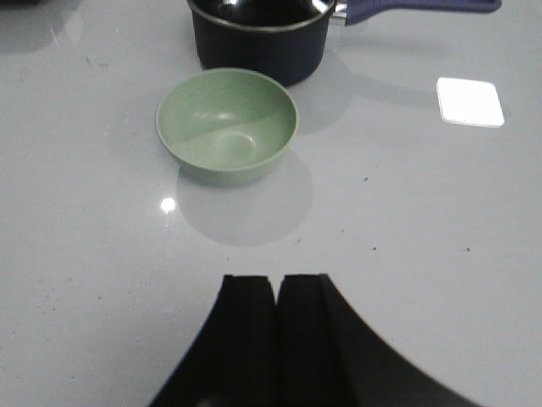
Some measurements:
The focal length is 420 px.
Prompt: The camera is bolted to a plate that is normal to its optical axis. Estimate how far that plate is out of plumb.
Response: 57 degrees

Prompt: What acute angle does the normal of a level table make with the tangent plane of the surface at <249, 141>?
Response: 89 degrees

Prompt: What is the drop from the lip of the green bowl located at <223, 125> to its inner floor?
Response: 2.1 inches

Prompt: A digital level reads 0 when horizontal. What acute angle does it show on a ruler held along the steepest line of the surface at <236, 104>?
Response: 83 degrees

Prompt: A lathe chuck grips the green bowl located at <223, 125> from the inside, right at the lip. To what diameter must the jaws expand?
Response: 5.1 inches

